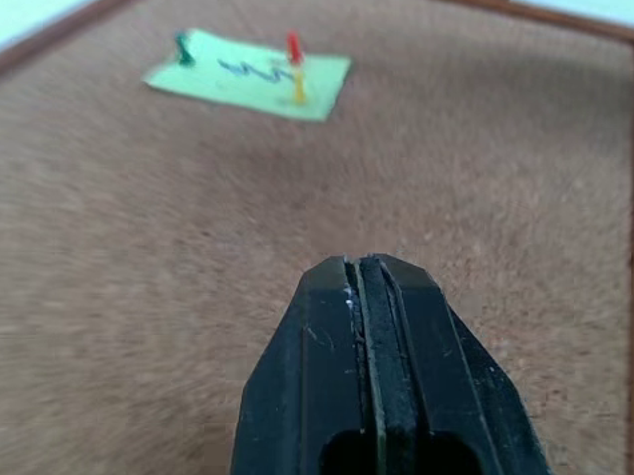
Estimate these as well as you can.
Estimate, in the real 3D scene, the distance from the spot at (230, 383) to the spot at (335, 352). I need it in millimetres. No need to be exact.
78 mm
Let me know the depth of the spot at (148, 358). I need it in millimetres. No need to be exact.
140 mm
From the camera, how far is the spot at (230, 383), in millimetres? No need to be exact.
136 mm
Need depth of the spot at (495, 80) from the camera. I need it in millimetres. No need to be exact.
253 mm
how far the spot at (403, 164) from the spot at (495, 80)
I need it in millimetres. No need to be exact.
86 mm
